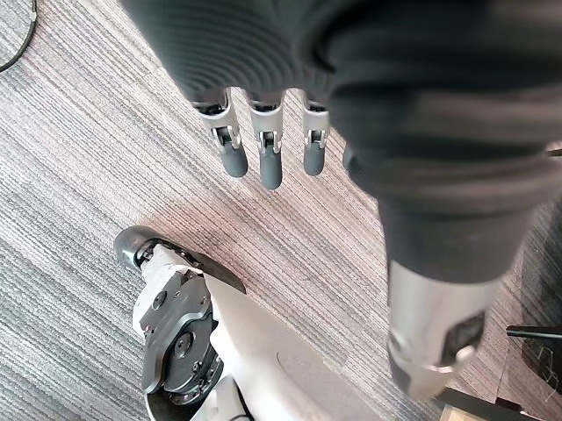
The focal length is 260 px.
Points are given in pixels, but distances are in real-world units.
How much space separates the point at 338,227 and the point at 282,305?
8.14 inches

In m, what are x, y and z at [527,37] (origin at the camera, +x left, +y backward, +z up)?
(-0.035, -0.039, 0.027)

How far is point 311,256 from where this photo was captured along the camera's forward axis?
1.829 ft

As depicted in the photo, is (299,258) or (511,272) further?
(511,272)

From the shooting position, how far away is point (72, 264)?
0.438m

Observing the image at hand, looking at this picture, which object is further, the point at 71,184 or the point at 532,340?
the point at 532,340

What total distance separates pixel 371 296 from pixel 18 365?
2.089ft

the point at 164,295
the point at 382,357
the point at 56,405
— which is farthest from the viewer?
the point at 382,357

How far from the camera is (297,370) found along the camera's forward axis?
0.107m

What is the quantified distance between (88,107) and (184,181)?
199 millimetres

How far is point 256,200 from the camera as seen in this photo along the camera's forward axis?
534mm

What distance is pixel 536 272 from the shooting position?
0.759m

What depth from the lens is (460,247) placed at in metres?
0.046

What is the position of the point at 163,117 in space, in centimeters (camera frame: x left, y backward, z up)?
(23.5, -49.8, 18.7)

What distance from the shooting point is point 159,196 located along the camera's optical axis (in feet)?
1.566

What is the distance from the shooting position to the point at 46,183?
434mm

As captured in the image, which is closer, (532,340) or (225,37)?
(225,37)

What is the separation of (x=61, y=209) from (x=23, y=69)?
0.238 metres

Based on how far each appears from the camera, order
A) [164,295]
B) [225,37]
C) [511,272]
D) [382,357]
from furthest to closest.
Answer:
[511,272]
[382,357]
[164,295]
[225,37]

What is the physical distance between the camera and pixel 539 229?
79.8 cm

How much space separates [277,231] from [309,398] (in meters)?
0.445

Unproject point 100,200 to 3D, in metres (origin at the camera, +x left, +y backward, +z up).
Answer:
(0.322, -0.453, 0.030)

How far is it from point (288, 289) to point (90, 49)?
22.30 inches
